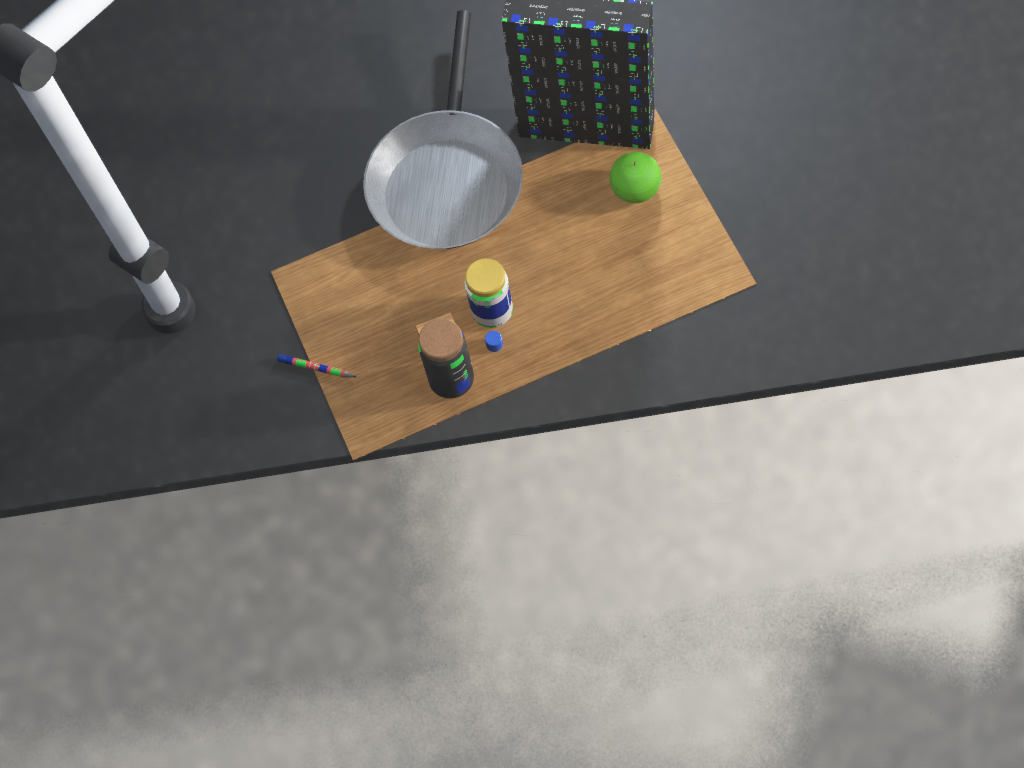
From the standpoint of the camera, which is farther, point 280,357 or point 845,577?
point 845,577

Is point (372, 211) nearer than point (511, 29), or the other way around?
point (511, 29)

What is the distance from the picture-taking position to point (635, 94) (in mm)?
2504

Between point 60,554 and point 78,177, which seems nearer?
point 78,177

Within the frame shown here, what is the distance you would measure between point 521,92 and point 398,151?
22.5 centimetres

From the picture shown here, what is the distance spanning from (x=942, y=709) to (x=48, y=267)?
5.705 feet

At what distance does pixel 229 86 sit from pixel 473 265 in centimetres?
58.1

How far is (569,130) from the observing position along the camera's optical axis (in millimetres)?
2621

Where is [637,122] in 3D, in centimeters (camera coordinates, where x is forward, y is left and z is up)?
(257.0, -18.6, 38.8)

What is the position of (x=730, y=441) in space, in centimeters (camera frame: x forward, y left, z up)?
(338.1, -42.6, -11.2)

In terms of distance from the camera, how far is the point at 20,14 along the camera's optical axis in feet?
9.332

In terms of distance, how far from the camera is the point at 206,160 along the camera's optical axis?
2695 mm

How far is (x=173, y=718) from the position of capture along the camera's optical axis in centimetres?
324.3

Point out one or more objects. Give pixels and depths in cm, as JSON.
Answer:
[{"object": "box", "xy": [582, 70], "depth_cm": 247.1}, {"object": "jar", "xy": [488, 293], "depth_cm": 243.1}]

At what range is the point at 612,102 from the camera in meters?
2.533

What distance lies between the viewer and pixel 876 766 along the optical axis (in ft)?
10.164

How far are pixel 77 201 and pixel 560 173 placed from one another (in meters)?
0.749

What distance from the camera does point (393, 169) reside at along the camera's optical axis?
2651 mm
